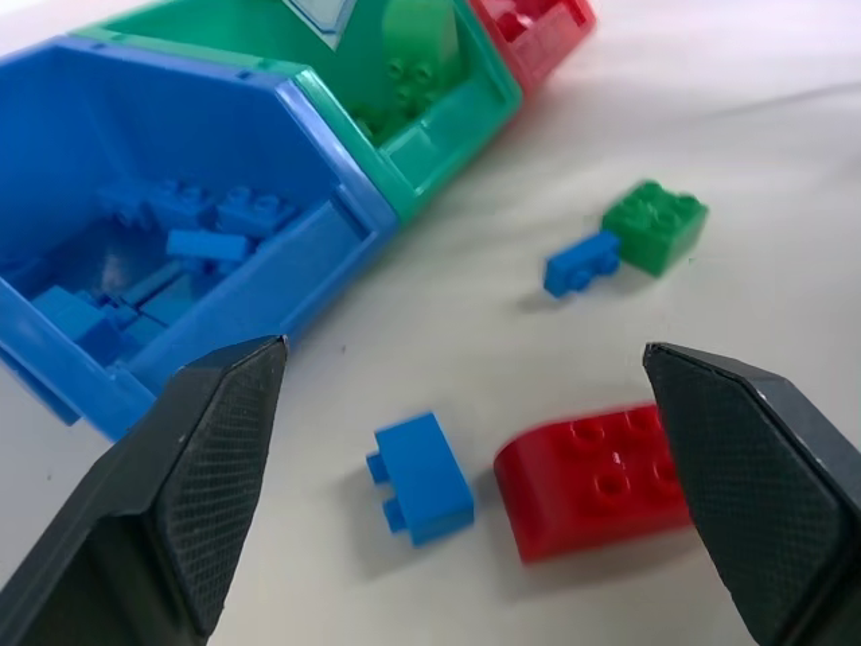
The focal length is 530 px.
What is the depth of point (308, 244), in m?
0.182
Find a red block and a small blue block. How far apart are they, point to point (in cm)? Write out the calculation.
Red block: at (597, 478), depth ≈ 13.5 cm
Small blue block: at (423, 478), depth ≈ 14.7 cm
Offset in the image plane ≈ 4.5 cm
Depth offset = 14.7 - 13.5 = 1.2 cm
Total distance = sqrt(offset in the image plane^2 + depth offset^2) = sqrt(4.5^2 + 1.2^2) = 4.7 cm
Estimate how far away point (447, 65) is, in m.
0.253
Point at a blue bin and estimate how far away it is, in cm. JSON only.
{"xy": [244, 276], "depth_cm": 16.6}
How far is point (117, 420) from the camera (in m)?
0.141
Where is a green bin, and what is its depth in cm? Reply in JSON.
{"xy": [451, 129], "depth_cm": 24.2}
